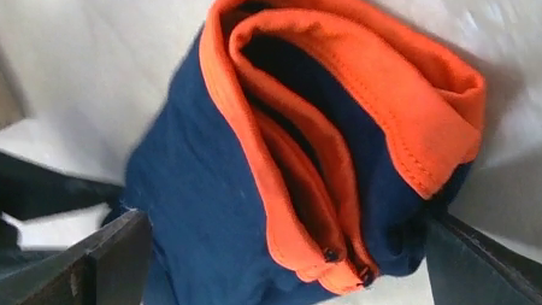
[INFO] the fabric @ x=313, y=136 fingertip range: 2.5 cm
